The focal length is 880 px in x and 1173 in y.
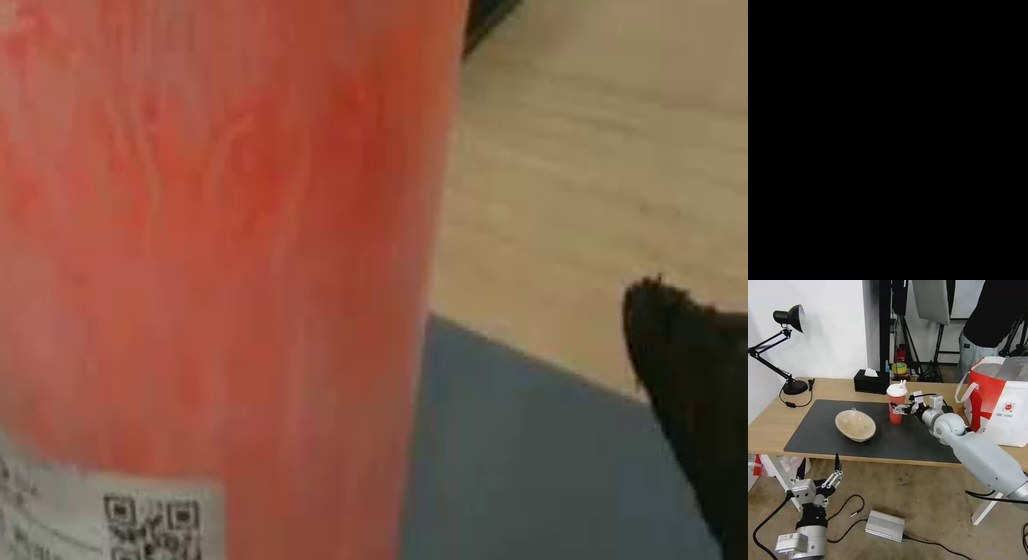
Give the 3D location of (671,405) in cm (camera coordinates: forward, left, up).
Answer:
(12.2, -3.7, -1.2)

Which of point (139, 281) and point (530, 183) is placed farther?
point (530, 183)

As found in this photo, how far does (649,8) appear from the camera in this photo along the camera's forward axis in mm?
457

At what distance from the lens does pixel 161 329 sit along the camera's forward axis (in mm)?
82

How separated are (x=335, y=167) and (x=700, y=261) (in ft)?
0.906

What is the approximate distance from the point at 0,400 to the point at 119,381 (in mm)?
16

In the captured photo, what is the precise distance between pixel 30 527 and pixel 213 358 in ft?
0.113

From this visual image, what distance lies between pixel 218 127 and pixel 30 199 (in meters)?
0.018

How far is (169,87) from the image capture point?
0.070 m

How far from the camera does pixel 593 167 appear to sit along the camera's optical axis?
37.0 cm

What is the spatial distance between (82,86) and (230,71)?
0.039 ft

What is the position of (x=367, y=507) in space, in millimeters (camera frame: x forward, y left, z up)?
(115, 1, -22)

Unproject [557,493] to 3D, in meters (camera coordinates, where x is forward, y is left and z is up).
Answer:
(0.261, -0.049, -0.045)

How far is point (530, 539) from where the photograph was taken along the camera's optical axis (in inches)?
9.85

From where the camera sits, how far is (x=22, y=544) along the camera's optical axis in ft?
0.343

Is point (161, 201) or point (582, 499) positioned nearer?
point (161, 201)

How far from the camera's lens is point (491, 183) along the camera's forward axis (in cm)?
36.1

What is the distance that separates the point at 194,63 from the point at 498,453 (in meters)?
0.212

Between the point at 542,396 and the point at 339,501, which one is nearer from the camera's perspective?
the point at 339,501

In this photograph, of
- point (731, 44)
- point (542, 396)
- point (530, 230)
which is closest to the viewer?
point (542, 396)

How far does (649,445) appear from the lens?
0.275 m

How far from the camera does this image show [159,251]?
77 millimetres

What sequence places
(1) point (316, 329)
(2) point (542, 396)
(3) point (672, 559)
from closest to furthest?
1. (1) point (316, 329)
2. (3) point (672, 559)
3. (2) point (542, 396)
